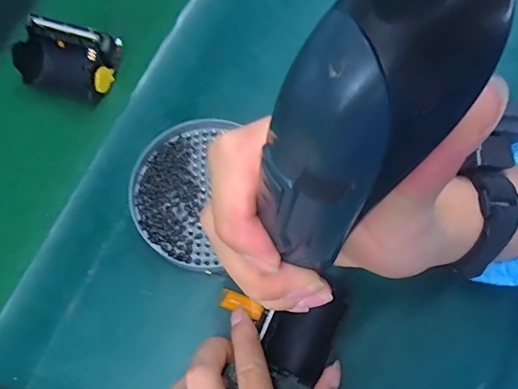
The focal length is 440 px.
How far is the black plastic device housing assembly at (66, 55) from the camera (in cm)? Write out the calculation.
Opposite edges: (12, 46), (116, 76)
True size: about 9.0 cm
Size in the image = sqrt((116 - 12)^2 + (76 - 46)^2) = 108 px
Depth = focal length * true size / size in the image = 440 * 9.0 / 108 = 36.7 cm
